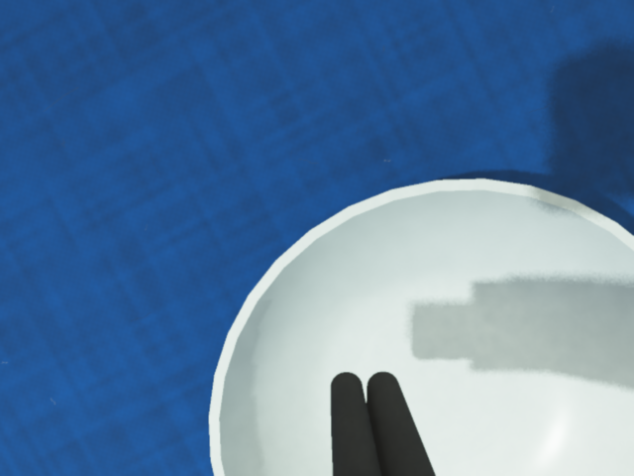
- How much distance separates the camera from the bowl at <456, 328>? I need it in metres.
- Approximately 0.176 metres.
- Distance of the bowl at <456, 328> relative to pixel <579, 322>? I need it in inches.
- roughly 1.6 inches
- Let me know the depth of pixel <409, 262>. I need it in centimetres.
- Approximately 16.9 centimetres.
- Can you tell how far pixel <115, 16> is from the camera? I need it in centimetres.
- 17.7 centimetres, roughly.
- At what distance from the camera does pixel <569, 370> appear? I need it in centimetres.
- I'd estimate 17.1 centimetres.
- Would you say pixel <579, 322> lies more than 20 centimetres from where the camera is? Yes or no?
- No.
